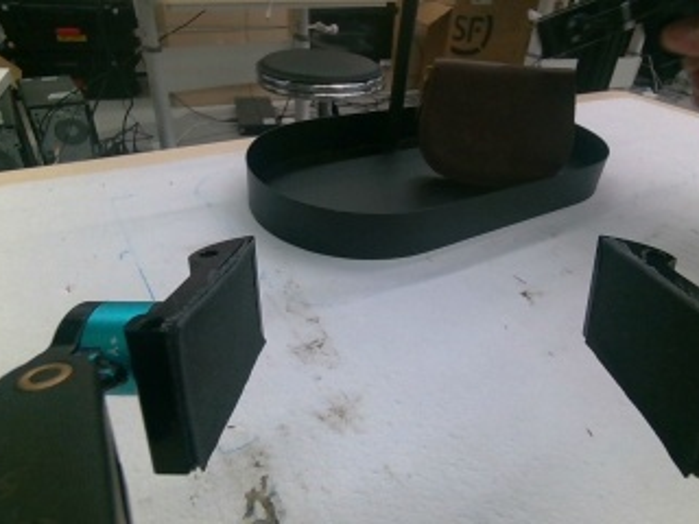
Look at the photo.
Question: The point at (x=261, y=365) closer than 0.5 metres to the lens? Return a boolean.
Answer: True

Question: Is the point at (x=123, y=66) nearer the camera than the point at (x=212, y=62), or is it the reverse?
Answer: The point at (x=212, y=62).

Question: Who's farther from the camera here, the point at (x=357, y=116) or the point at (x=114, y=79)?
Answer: The point at (x=114, y=79).

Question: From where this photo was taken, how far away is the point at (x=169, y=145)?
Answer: Roughly 1.74 metres.

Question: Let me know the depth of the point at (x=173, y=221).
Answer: Roughly 0.30 metres.

